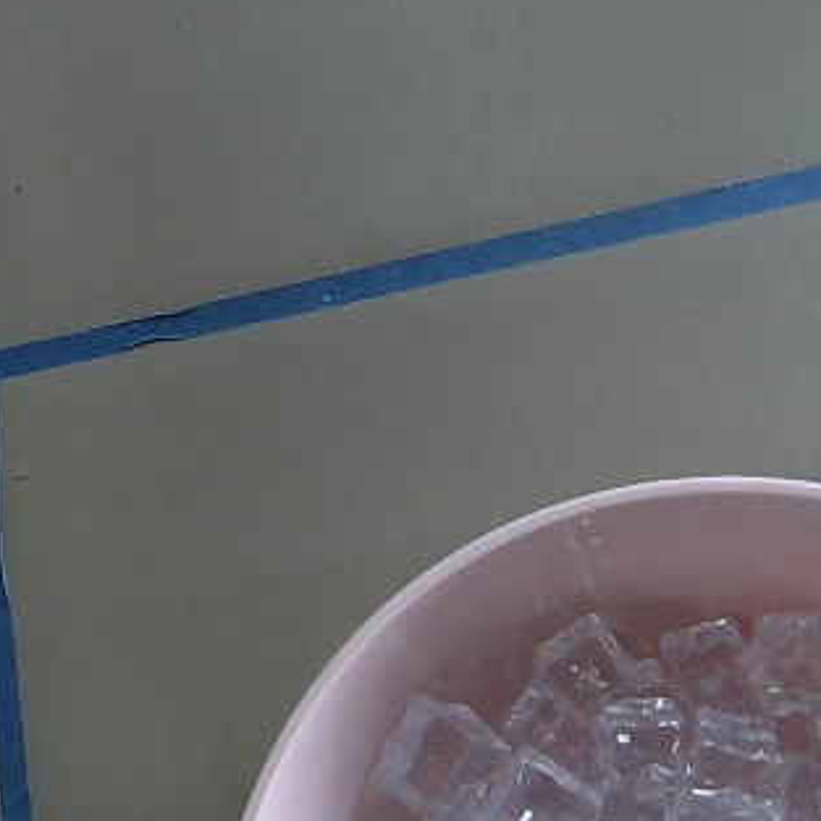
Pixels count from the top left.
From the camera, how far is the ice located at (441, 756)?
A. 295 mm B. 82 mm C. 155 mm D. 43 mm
A

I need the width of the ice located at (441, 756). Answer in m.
0.025 m

